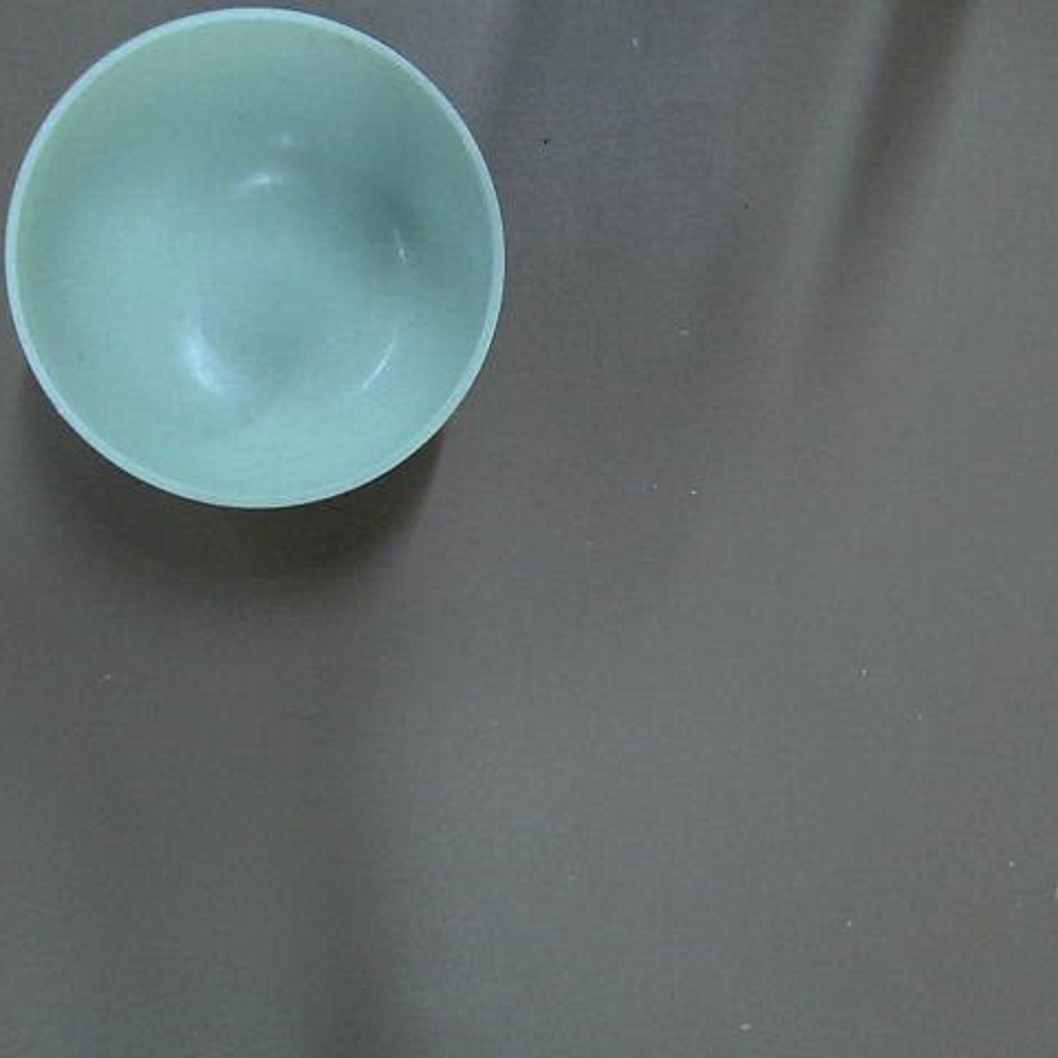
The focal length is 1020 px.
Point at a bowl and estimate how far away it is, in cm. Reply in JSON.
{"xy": [256, 232], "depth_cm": 32.7}
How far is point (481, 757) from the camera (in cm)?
33.6
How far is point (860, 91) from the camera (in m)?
0.34
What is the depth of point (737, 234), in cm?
33.7
